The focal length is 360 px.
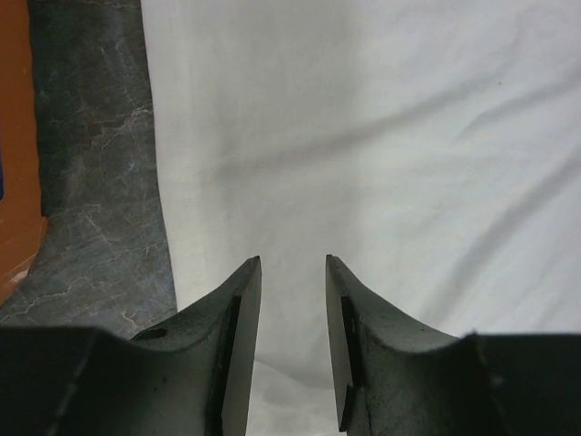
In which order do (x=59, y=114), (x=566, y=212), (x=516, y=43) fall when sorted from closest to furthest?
(x=59, y=114), (x=516, y=43), (x=566, y=212)

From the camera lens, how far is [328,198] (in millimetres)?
240

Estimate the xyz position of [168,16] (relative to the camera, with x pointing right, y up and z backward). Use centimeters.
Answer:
(-6.9, 11.3, -20.2)

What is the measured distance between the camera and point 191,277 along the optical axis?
0.237m

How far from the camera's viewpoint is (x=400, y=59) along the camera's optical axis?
227 millimetres

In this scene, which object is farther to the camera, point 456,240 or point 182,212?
point 456,240

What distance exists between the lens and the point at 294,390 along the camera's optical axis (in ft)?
0.883

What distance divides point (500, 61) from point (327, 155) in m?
0.135

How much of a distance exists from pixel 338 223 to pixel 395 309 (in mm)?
155

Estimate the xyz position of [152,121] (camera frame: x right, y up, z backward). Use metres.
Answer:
(-0.082, 0.057, -0.213)

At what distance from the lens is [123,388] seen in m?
0.039

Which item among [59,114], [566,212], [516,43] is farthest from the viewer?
[566,212]

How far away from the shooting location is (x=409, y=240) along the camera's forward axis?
256 mm

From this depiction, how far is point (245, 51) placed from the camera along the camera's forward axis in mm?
212

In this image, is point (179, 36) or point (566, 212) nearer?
point (179, 36)

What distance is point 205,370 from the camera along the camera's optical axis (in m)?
0.059

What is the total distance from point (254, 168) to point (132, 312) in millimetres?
125

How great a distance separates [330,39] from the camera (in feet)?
0.716

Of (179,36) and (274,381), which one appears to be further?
(274,381)

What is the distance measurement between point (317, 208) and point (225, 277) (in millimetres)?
77

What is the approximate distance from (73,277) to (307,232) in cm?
15.2

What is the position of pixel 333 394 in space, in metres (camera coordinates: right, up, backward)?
(0.033, -0.137, -0.275)

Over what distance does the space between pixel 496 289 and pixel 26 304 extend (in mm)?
332
